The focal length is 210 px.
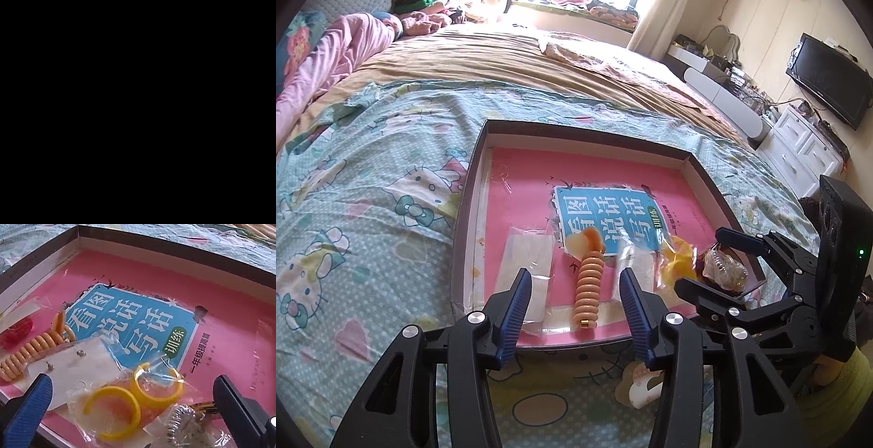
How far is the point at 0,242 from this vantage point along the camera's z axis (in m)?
0.35

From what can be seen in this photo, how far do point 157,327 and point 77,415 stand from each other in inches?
4.04

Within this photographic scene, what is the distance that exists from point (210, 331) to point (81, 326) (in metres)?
0.12

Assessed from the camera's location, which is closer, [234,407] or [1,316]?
[234,407]

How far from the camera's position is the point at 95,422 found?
13.5 cm

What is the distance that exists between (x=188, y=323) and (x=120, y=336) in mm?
65

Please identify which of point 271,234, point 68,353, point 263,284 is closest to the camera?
point 68,353

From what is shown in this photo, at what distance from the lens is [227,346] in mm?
181

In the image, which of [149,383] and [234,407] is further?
[149,383]

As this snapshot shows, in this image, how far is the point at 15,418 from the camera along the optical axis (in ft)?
0.23

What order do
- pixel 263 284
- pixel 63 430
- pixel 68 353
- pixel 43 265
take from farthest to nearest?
1. pixel 43 265
2. pixel 263 284
3. pixel 68 353
4. pixel 63 430

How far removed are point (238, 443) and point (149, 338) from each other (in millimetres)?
123

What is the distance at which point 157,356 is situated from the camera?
0.578 ft

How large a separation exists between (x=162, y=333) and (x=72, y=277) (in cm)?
13.8

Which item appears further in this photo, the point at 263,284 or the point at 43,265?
the point at 43,265

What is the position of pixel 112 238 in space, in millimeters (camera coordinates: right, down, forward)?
(-34, -130, 263)

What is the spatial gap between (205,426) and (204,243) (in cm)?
29.6

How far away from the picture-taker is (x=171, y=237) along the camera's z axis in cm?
33.0

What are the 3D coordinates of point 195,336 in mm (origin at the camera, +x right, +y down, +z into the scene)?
(52, 1, 186)

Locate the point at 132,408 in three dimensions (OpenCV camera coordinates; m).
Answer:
(-0.003, 0.048, 0.136)

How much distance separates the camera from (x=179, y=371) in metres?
0.17

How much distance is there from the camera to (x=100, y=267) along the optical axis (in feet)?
0.85

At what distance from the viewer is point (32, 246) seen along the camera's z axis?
314 mm
